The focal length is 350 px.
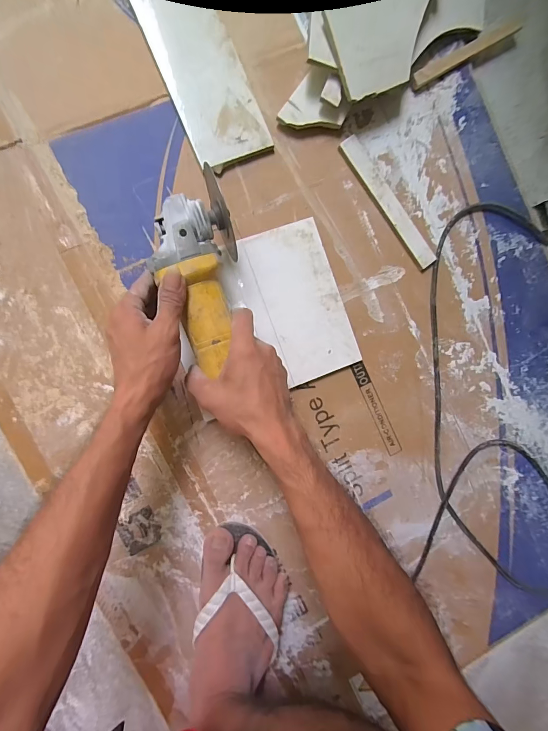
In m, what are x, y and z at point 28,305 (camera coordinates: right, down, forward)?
(-0.290, -0.071, 0.414)

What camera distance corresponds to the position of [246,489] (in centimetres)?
46.1

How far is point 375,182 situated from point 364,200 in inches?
1.03

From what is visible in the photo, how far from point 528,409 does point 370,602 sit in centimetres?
39.3

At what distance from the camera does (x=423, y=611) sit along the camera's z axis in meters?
0.299

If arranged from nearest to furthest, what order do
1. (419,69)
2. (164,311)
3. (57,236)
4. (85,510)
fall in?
(85,510), (164,311), (57,236), (419,69)

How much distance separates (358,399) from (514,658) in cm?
48.7

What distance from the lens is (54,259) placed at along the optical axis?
41.6 centimetres

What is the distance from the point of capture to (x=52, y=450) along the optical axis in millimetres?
416

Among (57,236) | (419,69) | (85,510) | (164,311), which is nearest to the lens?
(85,510)

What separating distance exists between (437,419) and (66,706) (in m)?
0.614

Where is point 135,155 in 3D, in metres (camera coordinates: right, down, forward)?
(-0.168, -0.254, 0.425)

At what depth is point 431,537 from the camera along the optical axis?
0.498 metres

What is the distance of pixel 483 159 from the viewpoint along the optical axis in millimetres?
494

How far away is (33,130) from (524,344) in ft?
2.300

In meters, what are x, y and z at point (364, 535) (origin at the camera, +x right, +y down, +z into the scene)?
(0.084, 0.157, 0.324)

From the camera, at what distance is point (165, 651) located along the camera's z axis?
0.447m

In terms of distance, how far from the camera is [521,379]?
20.37 inches

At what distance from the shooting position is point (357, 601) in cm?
30.0

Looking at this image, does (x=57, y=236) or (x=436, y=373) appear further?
(x=436, y=373)

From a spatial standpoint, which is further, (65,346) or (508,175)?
(508,175)

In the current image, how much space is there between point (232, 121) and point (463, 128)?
0.322m

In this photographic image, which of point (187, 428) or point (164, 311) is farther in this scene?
point (187, 428)
